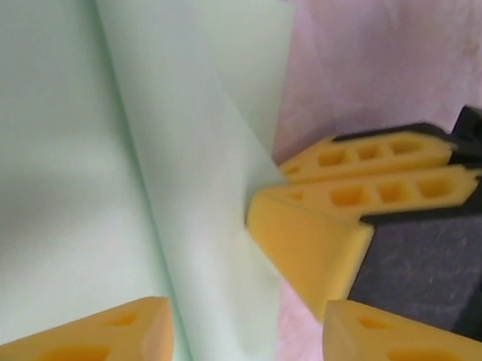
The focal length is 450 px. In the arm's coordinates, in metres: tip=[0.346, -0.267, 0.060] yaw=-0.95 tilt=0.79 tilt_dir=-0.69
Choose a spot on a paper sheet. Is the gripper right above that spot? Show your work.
Paper sheet: at (202, 159)
Going straight down, the gripper lands at: (137, 249)
Gap right in the image: about 0.019 m
Gap up in the image: about 0.023 m
Image right, in the arm's axes = (cos(yaw), sin(yaw)) = (cos(-0.95), sin(-0.95)) = (0.582, -0.813)
Image up, in the arm's axes = (-sin(yaw), cos(yaw)) = (0.813, 0.582)
Move = gap right * image right + gap up * image up = 0.019 * (0.582, -0.813) + 0.023 * (0.813, 0.582) = (0.030, -0.002) m
Goal = tip + move = (0.346, -0.267) + (0.030, -0.002) = (0.376, -0.269) m
Distance to move = sqrt(0.030^2 + (-0.002)^2) = 0.030 m
Lined up (within 0.02 m)? 0.030 >= 0.02, so no
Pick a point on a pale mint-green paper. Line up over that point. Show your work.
Pale mint-green paper: at (39, 237)
Going straight down, the gripper lands at: (137, 249)
Gap right in the image: about -0.025 m
Gap up in the image: about 0.012 m
Image right, in the arm's axes = (cos(yaw), sin(yaw)) = (cos(-0.95), sin(-0.95)) = (0.582, -0.813)
Image up, in the arm's axes = (-sin(yaw), cos(yaw)) = (0.813, 0.582)
Move = gap right * image right + gap up * image up = -0.025 * (0.582, -0.813) + 0.012 * (0.813, 0.582) = (-0.005, 0.027) m
Goal = tip + move = (0.346, -0.267) + (-0.005, 0.027) = (0.341, -0.240) m
Distance to move = sqrt((-0.005)^2 + 0.027^2) = 0.027 m
Lined up before moving (within 0.02 m)? 0.027 >= 0.02, so no
